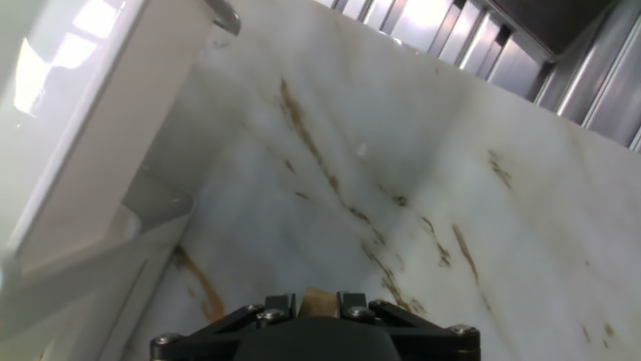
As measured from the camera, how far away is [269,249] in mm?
358

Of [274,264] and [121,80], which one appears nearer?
[121,80]

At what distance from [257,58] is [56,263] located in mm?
208

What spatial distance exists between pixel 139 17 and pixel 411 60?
22.1 centimetres

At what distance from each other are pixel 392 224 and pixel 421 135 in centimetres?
7.1

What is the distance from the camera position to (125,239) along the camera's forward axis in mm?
254

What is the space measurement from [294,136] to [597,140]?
0.23m

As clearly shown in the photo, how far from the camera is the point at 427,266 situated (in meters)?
0.35

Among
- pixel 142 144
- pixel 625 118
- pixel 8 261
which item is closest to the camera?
pixel 8 261

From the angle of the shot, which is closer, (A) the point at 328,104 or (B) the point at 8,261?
(B) the point at 8,261

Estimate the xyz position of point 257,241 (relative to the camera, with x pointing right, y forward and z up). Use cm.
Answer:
(-5.2, 35.8, -5.1)

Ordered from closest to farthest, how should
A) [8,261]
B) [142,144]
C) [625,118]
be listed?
1. [8,261]
2. [142,144]
3. [625,118]

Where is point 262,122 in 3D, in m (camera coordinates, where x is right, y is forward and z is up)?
(-0.047, 0.351, 0.041)

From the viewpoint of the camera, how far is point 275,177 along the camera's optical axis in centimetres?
35.3

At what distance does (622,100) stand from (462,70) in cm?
12.0

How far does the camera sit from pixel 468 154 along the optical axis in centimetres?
34.2

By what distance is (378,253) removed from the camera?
35.2 centimetres

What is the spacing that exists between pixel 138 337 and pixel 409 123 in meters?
0.28

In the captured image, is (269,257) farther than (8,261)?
Yes

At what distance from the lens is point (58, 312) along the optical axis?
21.5cm

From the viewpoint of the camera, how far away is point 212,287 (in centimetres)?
36.3

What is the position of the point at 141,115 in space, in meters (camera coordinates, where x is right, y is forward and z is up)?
(-0.086, 0.216, 0.029)

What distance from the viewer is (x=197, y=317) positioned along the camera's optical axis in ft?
1.20
